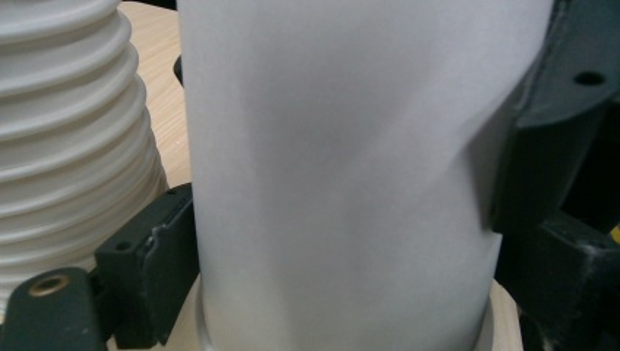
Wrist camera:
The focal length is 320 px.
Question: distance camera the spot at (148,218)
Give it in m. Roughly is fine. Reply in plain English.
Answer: 0.07 meters or so.

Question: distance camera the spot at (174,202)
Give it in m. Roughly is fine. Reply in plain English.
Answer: 0.08 meters or so.

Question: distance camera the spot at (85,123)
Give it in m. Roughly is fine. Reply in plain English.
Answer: 0.10 meters or so.

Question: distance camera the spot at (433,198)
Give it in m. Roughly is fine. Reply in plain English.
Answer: 0.06 meters or so.

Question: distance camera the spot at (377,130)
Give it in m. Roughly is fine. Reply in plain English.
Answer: 0.05 meters or so.

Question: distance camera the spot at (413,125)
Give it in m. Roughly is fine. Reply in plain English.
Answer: 0.05 meters or so.

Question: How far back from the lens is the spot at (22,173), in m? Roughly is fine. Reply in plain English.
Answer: About 0.09 meters.

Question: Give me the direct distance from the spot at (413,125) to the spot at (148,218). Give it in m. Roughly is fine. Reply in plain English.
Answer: Just about 0.06 meters.

